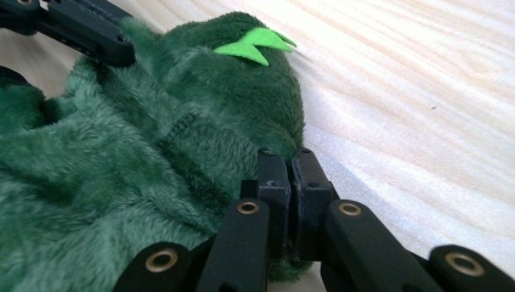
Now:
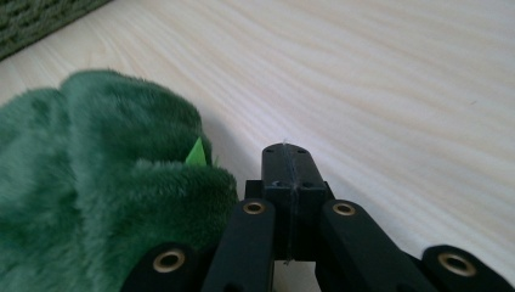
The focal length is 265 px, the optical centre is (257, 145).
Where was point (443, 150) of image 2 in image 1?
[393, 173]
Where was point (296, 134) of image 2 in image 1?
hidden
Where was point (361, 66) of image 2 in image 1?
[306, 58]
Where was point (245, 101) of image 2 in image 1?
hidden
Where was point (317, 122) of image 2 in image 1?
hidden
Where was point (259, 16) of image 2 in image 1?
out of view
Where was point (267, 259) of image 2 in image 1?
on the gripper
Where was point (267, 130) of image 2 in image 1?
hidden
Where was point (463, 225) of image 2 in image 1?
hidden
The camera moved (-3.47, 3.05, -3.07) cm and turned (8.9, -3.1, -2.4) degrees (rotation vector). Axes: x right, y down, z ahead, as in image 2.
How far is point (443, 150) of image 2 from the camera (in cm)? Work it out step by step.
In image 1: (393, 173)
Lens distortion: small
With the camera's turn undone = (393, 173) rotated by (-8.9, 3.1, 2.4) degrees = (414, 224)
Shift in y = 224 - 150 = 74 px
Pixels from centre = 224 - 145 = 79 px
Depth = (focal length × move down - pixels from centre × move ahead) / shift = (265 × 3.05 - 79 × (-3.07)) / 74 = (808.25 - (-242.53)) / 74 = 1050.78 / 74 = 14.2 cm
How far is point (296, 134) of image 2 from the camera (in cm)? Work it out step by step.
In image 1: hidden, so can't triangulate
Depth ≈ 16.1 cm
